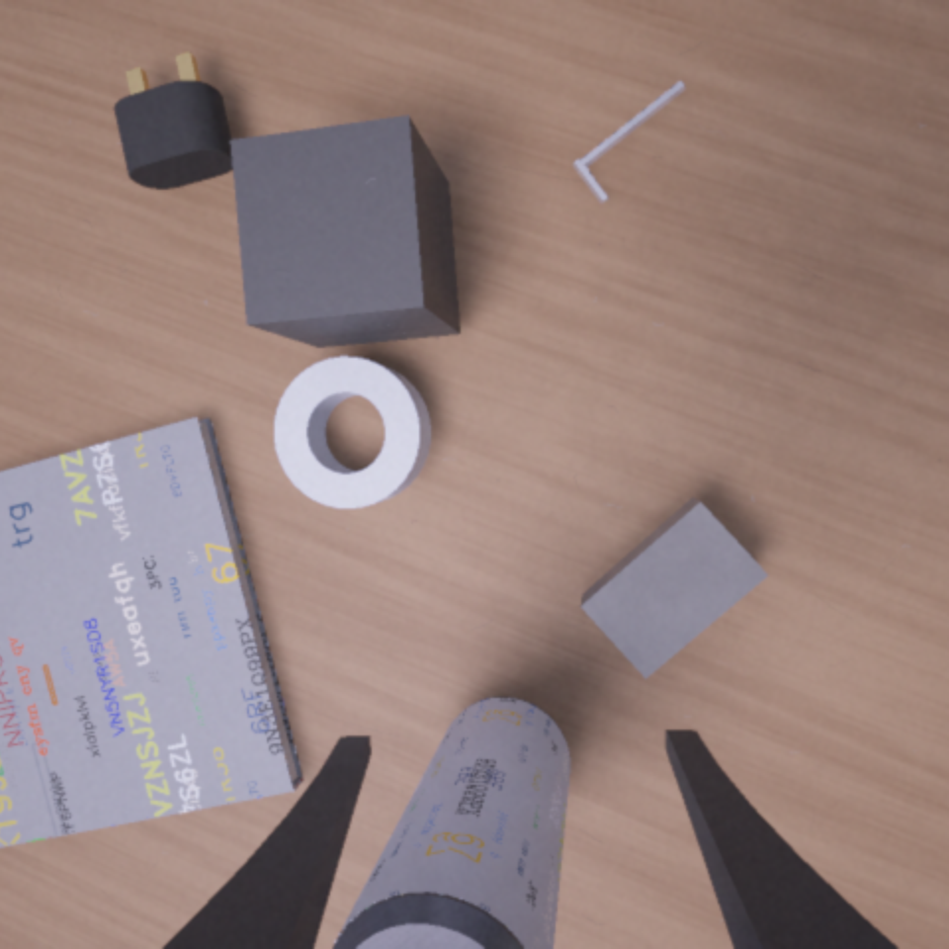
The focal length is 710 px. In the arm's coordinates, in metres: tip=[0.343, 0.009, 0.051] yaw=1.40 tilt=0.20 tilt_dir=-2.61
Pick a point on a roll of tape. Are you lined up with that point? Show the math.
Roll of tape: pixel (311, 431)
Where the gripper would land: (555, 603)
Gap right in the picture ≈ -0.094 m
Gap up in the picture ≈ 0.071 m
Picture right, in the arm's axes = (cos(yaw), sin(yaw)) = (cos(1.40), sin(1.40)) = (0.170, 0.985)
Picture up, in the arm's axes = (-sin(yaw), cos(yaw)) = (-0.985, 0.170)
Move = gap right * picture right + gap up * picture up = -0.094 * (0.170, 0.985) + 0.071 * (-0.985, 0.170) = (-0.086, -0.081) m
Target = tip + move = (0.343, 0.009) + (-0.086, -0.081) = (0.257, -0.072) m
Length of the move = sqrt((-0.086)^2 + (-0.081)^2) = 0.118 m
Lined up (within 0.02 m)? 0.118 >= 0.02, so no
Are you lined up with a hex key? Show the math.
Hex key: pixel (619, 137)
Where the gripper would land: (555, 603)
Gap right in the picture ≈ 0.028 m
Gap up in the picture ≈ 0.180 m
Picture right, in the arm's axes = (cos(yaw), sin(yaw)) = (cos(1.40), sin(1.40)) = (0.170, 0.985)
Picture up, in the arm's axes = (-sin(yaw), cos(yaw)) = (-0.985, 0.170)
Move = gap right * picture right + gap up * picture up = 0.028 * (0.170, 0.985) + 0.180 * (-0.985, 0.170) = (-0.173, 0.058) m
Target = tip + move = (0.343, 0.009) + (-0.173, 0.058) = (0.170, 0.067) m
Length of the move = sqrt((-0.173)^2 + 0.058^2) = 0.182 m
Lined up (within 0.02 m)? 0.182 >= 0.02, so no
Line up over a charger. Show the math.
Charger: pixel (172, 129)
Where the gripper would land: (555, 603)
Gap right in the picture ≈ -0.142 m
Gap up in the picture ≈ 0.188 m
Picture right, in the arm's axes = (cos(yaw), sin(yaw)) = (cos(1.40), sin(1.40)) = (0.170, 0.985)
Picture up, in the arm's axes = (-sin(yaw), cos(yaw)) = (-0.985, 0.170)
Move = gap right * picture right + gap up * picture up = -0.142 * (0.170, 0.985) + 0.188 * (-0.985, 0.170) = (-0.209, -0.108) m
Target = tip + move = (0.343, 0.009) + (-0.209, -0.108) = (0.134, -0.099) m
Length of the move = sqrt((-0.209)^2 + (-0.108)^2) = 0.235 m
Lined up before the move (within 0.02 m)? 0.235 >= 0.02, so no
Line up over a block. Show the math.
Block: pixel (671, 588)
Where the gripper would land: (555, 603)
Gap right in the picture ≈ 0.044 m
Gap up in the picture ≈ 0.011 m
Picture right, in the arm's axes = (cos(yaw), sin(yaw)) = (cos(1.40), sin(1.40)) = (0.170, 0.985)
Picture up, in the arm's axes = (-sin(yaw), cos(yaw)) = (-0.985, 0.170)
Move = gap right * picture right + gap up * picture up = 0.044 * (0.170, 0.985) + 0.011 * (-0.985, 0.170) = (-0.003, 0.045) m
Target = tip + move = (0.343, 0.009) + (-0.003, 0.045) = (0.340, 0.054) m
Length of the move = sqrt((-0.003)^2 + 0.045^2) = 0.045 m
Lined up before the move (within 0.02 m)? 0.045 >= 0.02, so no
